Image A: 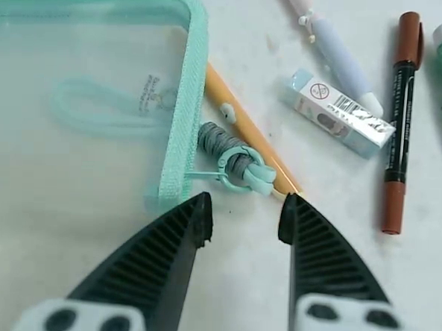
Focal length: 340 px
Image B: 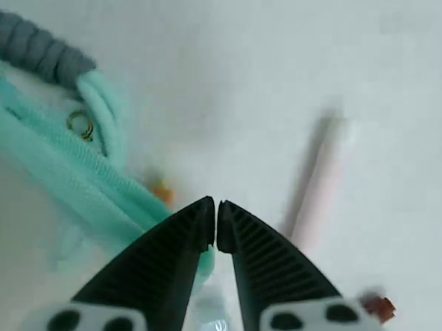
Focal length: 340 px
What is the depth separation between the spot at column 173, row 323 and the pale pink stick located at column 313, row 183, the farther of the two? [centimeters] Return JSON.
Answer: {"answer_cm": 5.9}
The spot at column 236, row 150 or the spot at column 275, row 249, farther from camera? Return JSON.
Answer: {"answer": "spot at column 236, row 150"}
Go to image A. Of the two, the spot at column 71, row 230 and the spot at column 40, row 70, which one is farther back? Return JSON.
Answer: {"answer": "spot at column 40, row 70"}
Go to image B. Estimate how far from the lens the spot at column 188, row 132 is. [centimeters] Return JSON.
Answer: {"answer_cm": 14.7}
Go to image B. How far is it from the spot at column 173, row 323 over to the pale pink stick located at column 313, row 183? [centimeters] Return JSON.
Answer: {"answer_cm": 8.9}
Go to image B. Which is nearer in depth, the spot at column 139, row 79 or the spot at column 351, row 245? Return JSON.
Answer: {"answer": "spot at column 139, row 79"}
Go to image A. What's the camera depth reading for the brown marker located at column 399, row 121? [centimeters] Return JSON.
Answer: {"answer_cm": 18.4}
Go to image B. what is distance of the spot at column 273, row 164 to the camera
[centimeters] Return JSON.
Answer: {"answer_cm": 15.5}
